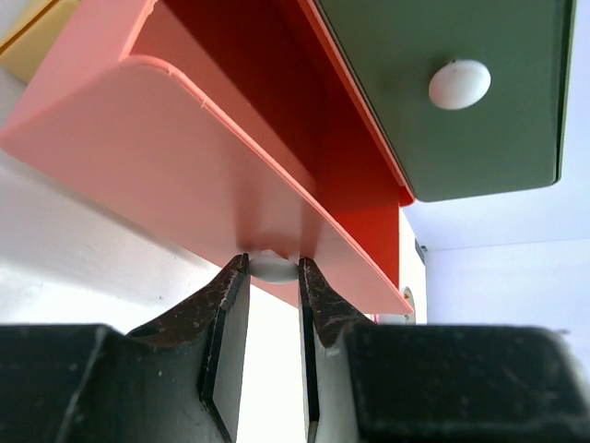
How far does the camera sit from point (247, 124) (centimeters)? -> 19.9 centimeters from the camera.
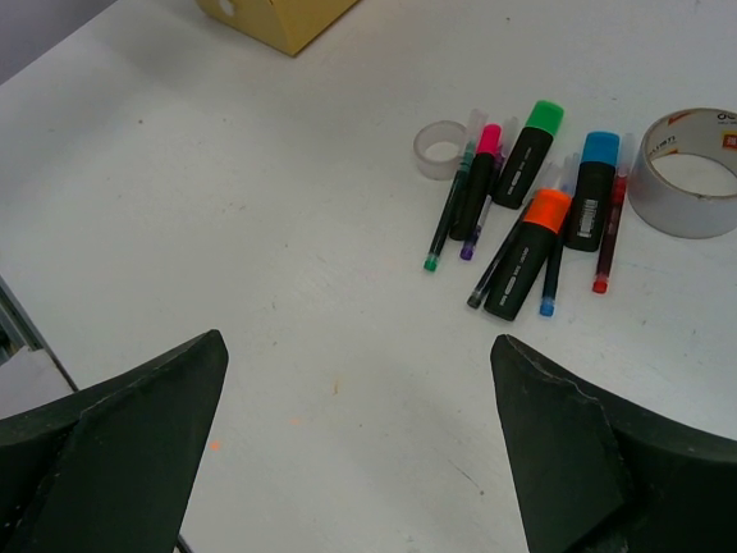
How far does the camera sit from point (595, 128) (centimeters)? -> 42.0 centimeters from the camera.
